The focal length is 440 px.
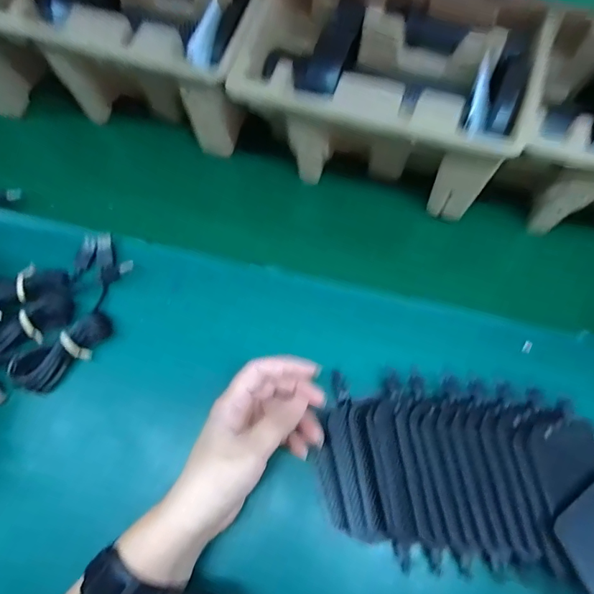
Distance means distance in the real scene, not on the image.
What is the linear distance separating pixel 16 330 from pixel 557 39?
50.7 cm

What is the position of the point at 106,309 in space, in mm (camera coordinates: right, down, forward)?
(-168, 13, 386)

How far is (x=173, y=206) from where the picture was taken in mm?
506

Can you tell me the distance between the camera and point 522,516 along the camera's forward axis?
29.6 cm

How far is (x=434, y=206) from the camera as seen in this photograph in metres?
0.42

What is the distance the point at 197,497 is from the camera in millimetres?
260

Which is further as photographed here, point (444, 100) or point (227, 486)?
point (444, 100)

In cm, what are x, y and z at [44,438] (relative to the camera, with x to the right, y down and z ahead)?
(-21.0, 11.9, 35.0)

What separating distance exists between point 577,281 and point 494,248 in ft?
0.26

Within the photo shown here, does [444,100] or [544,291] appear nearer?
[444,100]

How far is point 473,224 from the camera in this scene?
1.499ft

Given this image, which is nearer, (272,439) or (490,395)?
(272,439)

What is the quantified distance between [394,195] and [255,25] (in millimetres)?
203

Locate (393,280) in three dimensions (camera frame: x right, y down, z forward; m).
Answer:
(0.104, -0.015, 0.484)

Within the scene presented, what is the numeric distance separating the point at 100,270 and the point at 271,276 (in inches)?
6.46

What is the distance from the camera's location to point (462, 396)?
0.34m

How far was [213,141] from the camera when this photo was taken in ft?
1.46

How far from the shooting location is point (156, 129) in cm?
47.8

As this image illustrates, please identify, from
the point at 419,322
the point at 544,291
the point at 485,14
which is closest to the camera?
the point at 485,14

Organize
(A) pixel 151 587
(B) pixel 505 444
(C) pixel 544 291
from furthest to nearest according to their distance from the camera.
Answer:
1. (C) pixel 544 291
2. (B) pixel 505 444
3. (A) pixel 151 587

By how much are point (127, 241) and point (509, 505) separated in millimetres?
379

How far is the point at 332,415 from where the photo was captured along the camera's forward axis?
35.1cm
